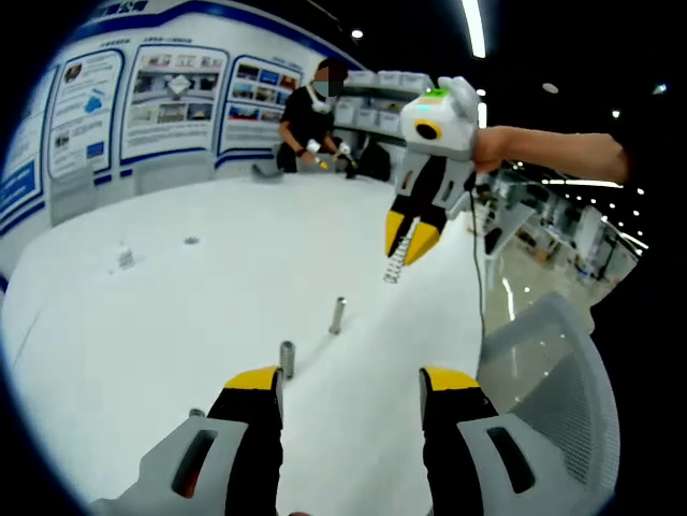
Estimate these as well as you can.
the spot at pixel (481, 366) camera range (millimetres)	315
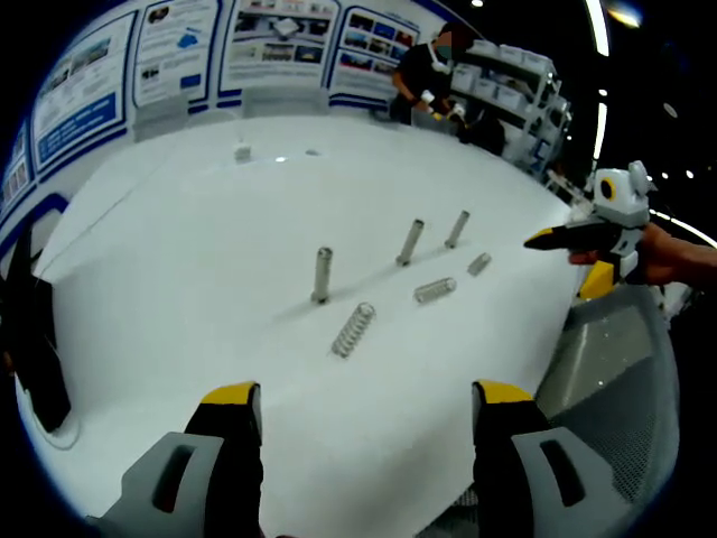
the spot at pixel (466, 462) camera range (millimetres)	131
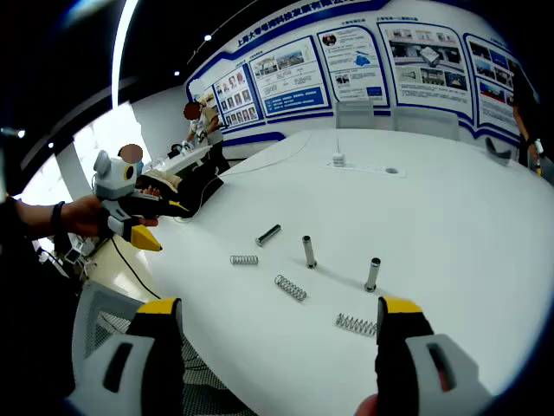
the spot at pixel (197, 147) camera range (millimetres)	2274
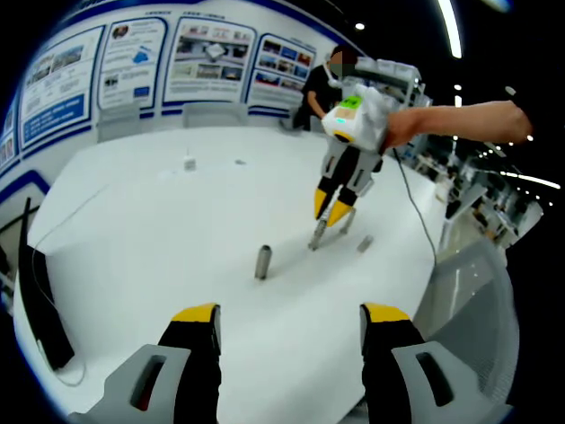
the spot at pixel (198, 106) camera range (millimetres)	892
